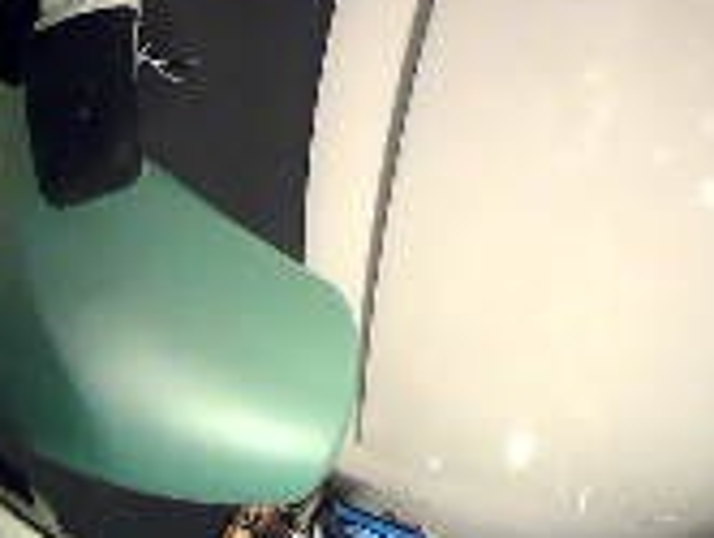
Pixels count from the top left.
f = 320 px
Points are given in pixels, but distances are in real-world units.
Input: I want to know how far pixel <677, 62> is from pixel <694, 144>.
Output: I get 13.5cm.
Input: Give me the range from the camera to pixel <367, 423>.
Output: About 92.9cm.
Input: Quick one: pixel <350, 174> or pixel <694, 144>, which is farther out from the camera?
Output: It's pixel <350, 174>.
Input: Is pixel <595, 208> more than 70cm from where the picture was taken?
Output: no
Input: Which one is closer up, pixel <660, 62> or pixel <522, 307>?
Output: It's pixel <660, 62>.
